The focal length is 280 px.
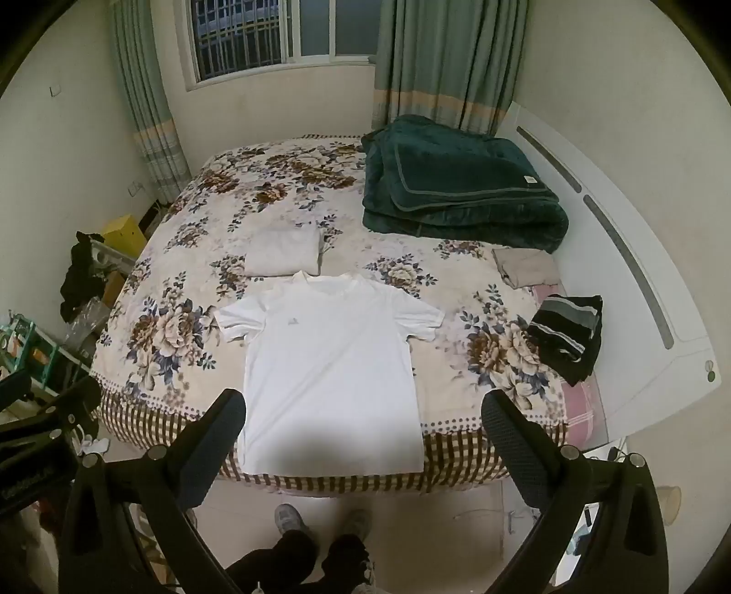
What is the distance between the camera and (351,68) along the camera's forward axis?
4.013 feet

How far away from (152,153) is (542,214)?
240.4 cm

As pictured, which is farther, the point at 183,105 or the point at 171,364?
the point at 183,105

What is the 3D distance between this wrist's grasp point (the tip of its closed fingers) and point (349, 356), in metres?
0.59

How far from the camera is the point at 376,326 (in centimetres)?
76.5

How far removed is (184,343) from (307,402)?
1.370ft

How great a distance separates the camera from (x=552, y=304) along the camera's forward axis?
2.612ft

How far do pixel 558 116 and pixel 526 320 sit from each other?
3.356ft

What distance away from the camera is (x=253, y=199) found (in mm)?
1089

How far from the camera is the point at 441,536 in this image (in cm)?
77.4

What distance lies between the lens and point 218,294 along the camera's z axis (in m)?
0.81

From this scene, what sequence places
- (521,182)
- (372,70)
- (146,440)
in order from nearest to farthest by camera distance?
(146,440) < (521,182) < (372,70)

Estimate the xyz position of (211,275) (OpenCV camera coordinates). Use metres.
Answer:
(-0.513, -0.108, 0.848)

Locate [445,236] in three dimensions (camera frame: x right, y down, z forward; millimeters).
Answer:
(298, -258, 975)

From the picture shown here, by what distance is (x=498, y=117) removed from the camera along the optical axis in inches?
51.67

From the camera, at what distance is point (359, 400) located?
2.115 ft

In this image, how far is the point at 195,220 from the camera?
102.4cm

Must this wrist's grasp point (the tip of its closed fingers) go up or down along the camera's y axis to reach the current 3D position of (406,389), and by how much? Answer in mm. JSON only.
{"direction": "down", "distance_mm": 162}

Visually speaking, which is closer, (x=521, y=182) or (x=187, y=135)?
(x=521, y=182)

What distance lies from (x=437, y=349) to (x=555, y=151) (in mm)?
1087

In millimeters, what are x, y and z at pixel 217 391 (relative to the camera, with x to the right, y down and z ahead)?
(-382, 217, 639)

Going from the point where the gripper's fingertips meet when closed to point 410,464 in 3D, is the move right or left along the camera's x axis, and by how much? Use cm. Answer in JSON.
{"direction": "right", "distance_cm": 10.6}

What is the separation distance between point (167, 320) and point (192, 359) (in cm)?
19.3

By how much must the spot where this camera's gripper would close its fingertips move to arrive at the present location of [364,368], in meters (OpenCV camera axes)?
(0.000, 0.114, 0.563)

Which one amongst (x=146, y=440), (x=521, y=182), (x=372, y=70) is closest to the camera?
(x=146, y=440)

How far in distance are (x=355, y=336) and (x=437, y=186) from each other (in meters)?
0.53

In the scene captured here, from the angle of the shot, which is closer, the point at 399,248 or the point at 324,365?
the point at 324,365
